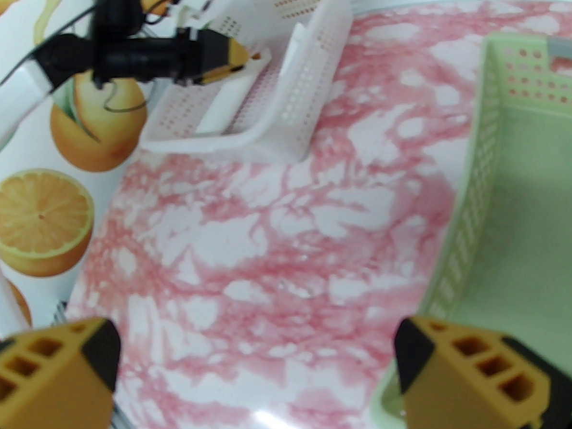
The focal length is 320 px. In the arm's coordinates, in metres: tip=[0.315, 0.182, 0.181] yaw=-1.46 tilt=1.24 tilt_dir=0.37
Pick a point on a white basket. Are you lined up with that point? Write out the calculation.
White basket: pixel (273, 126)
Going straight down, the gripper lands at: (397, 365)
Offset right in the picture ≈ -0.044 m
Offset up in the picture ≈ 0.208 m
Picture right, in the arm's axes = (cos(yaw), sin(yaw)) = (cos(-1.46), sin(-1.46)) = (0.111, -0.994)
Picture up, in the arm's axes = (-sin(yaw), cos(yaw)) = (0.994, 0.111)
Move = offset right × picture right + offset up × picture up = -0.044 × (0.111, -0.994) + 0.208 × (0.994, 0.111) = (0.202, 0.067) m
New position = tip + move = (0.315, 0.182) + (0.202, 0.067) = (0.517, 0.249) m
Length of the move = √(0.202² + 0.067²) = 0.213 m
Lined up (within 0.02 m)? 0.213 ≥ 0.02, so no
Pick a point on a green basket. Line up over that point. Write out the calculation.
Green basket: pixel (509, 273)
Going straight down, the gripper lands at: (397, 365)
Offset right in the picture ≈ 0.105 m
Offset up in the picture ≈ 0.042 m
Picture right, in the arm's axes = (cos(yaw), sin(yaw)) = (cos(-1.46), sin(-1.46)) = (0.111, -0.994)
Picture up, in the arm's axes = (-sin(yaw), cos(yaw)) = (0.994, 0.111)
Move = offset right × picture right + offset up × picture up = 0.105 × (0.111, -0.994) + 0.042 × (0.994, 0.111) = (0.053, -0.100) m
New position = tip + move = (0.315, 0.182) + (0.053, -0.100) = (0.368, 0.082) m
Length of the move = √(0.053² + (-0.100)²) = 0.113 m
Lined up already (within 0.02 m)? 0.113 ≥ 0.02, so no
